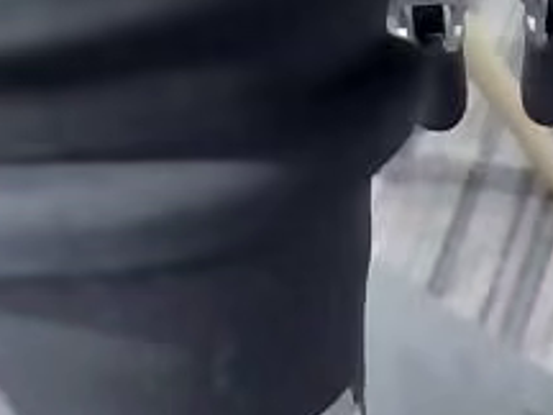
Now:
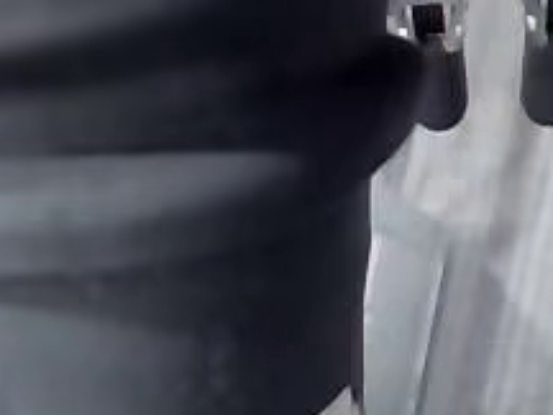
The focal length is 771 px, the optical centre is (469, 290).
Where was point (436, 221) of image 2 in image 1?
[539, 356]
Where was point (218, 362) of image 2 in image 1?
on the gripper
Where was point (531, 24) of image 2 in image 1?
on the gripper
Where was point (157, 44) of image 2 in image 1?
on the gripper
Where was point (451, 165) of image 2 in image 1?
out of view
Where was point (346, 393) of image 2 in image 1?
on the gripper
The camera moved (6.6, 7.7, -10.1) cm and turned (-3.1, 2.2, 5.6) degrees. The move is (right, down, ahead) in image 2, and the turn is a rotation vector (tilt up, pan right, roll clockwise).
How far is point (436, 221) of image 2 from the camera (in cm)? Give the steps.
In image 1: (539, 356)
Lens distortion: small
Corrected for the turn = (539, 356) rotated by (3.1, -2.2, -5.6) degrees = (513, 308)
Shift in y = 308 − 221 = 87 px
Pixels from centre = 308 − 290 = 18 px
Depth = (focal length × move down − pixels from centre × move ahead) / shift = (771 × 7.7 − 18 × (-10.1)) / 87 = (5936.7 − (-181.8)) / 87 = 6118.5 / 87 = 70.3 cm
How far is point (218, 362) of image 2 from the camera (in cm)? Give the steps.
In image 1: it moves with the camera, so can't triangulate
Depth ≈ 5.7 cm
